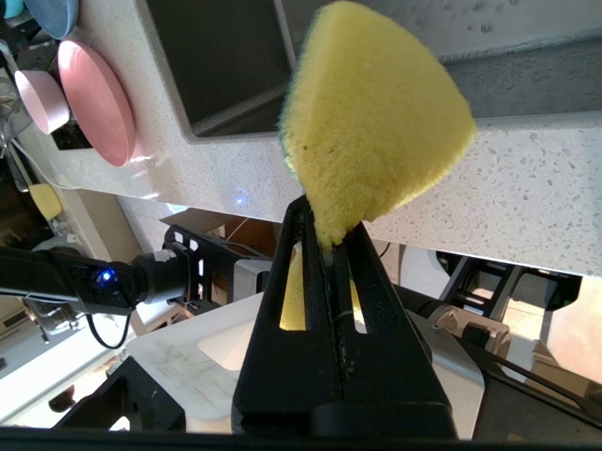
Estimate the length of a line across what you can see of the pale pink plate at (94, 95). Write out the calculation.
Real size ~ 19.8 cm
Edges: (67, 40), (128, 162)
Apparent size = sqrt((128 - 67)**2 + (162 - 40)**2) = 136 px
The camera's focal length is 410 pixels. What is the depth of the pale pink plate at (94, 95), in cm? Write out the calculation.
Distance from the camera = focal length * real size / apparent size = 410 * 19.8 / 136 = 59.7 cm
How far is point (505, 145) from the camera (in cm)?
25.4
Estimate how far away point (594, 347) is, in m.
0.93
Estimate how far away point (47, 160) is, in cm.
112.3
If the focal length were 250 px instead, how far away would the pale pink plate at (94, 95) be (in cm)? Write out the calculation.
Distance from the camera = focal length * real size / apparent size = 250 * 19.8 / 136 = 36.4 cm
